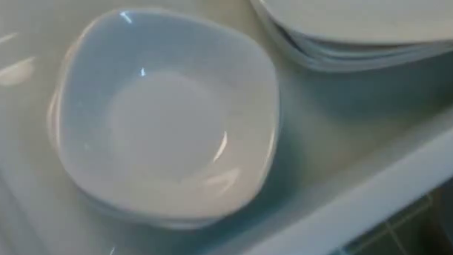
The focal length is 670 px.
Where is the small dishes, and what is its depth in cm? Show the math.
Location: (166, 116)
Endpoints: (54, 94), (277, 146)
Apparent size = √((277 − 54)² + (146 − 94)²) = 229 px
Real size ≈ 13.1 cm
Distance from the camera = focal length × real size ÷ apparent size = 670 × 13.1 ÷ 229 = 38.3 cm
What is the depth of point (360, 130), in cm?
46.3
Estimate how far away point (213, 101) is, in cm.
42.3
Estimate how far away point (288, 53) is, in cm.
43.5
